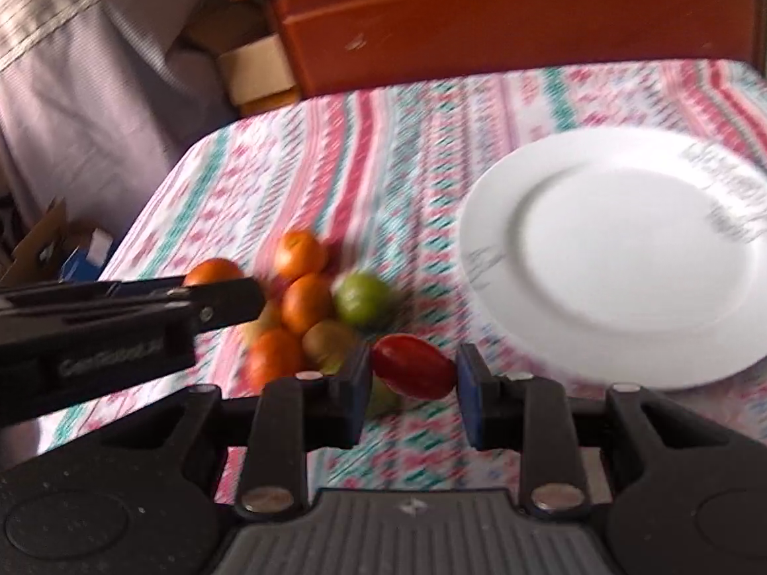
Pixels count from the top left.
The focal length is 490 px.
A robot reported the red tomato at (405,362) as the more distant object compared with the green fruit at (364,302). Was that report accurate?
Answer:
no
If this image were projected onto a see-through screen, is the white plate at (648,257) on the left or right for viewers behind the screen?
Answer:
left
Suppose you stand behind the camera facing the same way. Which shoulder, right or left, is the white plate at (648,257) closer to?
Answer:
right
